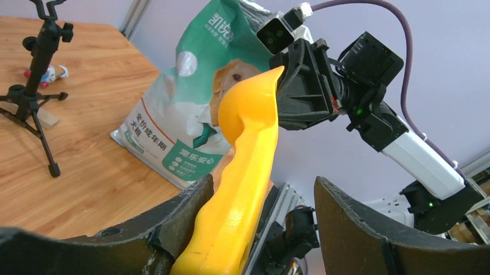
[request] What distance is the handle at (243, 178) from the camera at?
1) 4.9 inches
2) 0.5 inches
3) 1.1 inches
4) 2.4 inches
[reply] 1
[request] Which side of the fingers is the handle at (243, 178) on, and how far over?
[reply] 0.4 inches to the left
